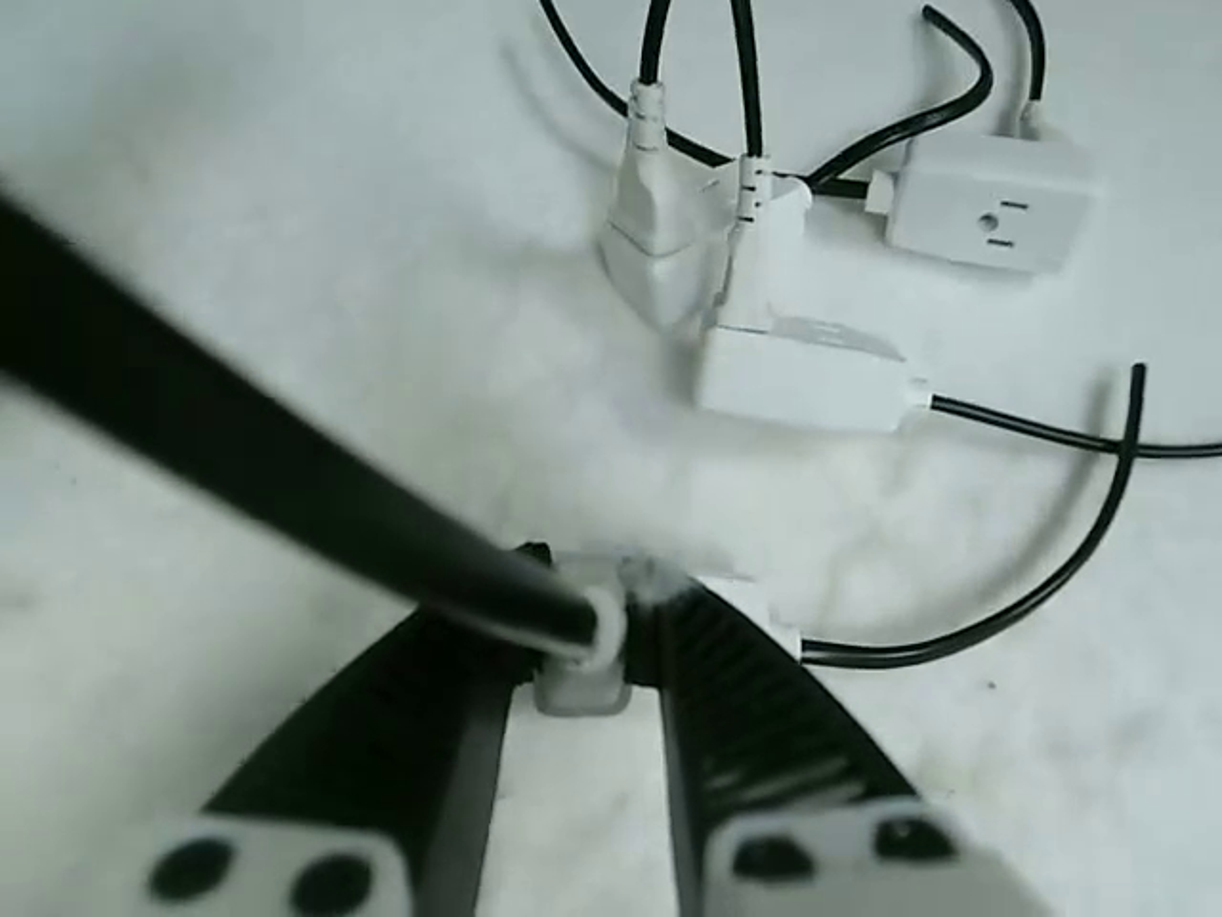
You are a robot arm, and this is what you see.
<question>Jaw opening for the outlet socket?</question>
<answer>3 cm.</answer>
<question>Estimate the physical length of the outlet socket from the picture.</question>
<answer>5 cm.</answer>
